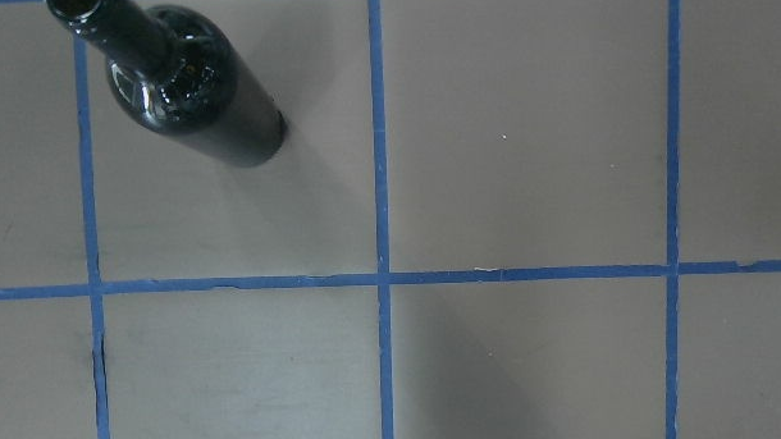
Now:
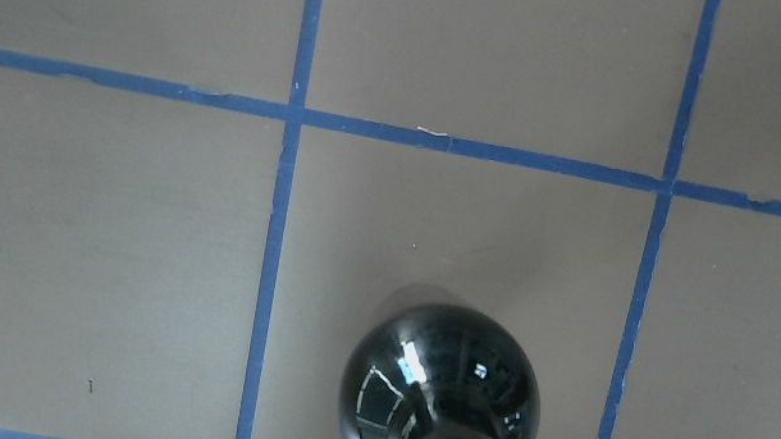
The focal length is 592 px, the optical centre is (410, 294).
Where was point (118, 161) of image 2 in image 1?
[263, 340]
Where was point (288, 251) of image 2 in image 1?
[398, 378]
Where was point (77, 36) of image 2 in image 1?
[220, 259]
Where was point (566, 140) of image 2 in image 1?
[587, 252]
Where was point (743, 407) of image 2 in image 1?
[776, 424]
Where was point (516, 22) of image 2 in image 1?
[530, 178]
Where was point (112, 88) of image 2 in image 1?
[250, 290]
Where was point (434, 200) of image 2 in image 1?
[498, 318]
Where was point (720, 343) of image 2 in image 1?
[744, 378]
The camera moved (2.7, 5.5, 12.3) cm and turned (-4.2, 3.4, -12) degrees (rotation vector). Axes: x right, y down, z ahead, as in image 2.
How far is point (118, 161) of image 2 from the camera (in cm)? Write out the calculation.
Same point in image 1: (263, 340)
Lens distortion: small
With the camera's turn undone = (263, 340) rotated by (4.2, -3.4, 12) degrees = (224, 261)
Parallax in x = 224 - 118 = 106 px
Pixels from centre = 224 - 410 = -186 px
Depth = (focal length · move right - pixels from centre · move ahead) / parallax = (592 · 2.7 - (-186) · 12.3) / 106 = (1598.4 - (-2287.8)) / 106 = 3886.2 / 106 = 36.7 cm
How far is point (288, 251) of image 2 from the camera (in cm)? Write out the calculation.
Same point in image 1: (398, 378)
Lens distortion: small
With the camera's turn undone = (398, 378) rotated by (4.2, -3.4, 12) degrees = (351, 327)
Parallax in y = 327 - 251 = 76 px
Pixels from centre = 327 - 294 = 33 px
Depth = (focal length · move down - pixels from centre · move ahead) / parallax = (592 · 5.5 - 33 · 12.3) / 76 = (3256 - 405.9) / 76 = 2850.1 / 76 = 37.5 cm
